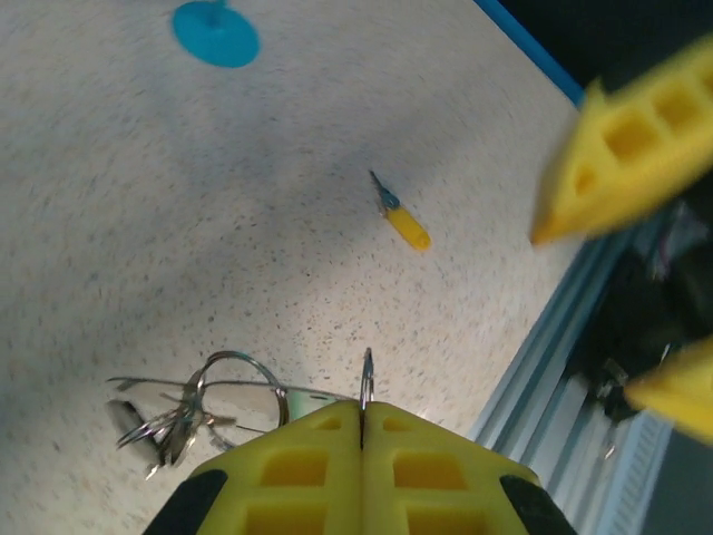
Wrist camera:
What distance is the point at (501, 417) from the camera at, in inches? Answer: 13.6 inches
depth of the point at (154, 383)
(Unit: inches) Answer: 10.0 inches
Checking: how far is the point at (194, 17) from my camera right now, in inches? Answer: 14.6 inches
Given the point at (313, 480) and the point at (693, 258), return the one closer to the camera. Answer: The point at (313, 480)
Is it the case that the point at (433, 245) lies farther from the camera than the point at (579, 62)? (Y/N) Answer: N
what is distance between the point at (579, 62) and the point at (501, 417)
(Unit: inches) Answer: 20.5 inches
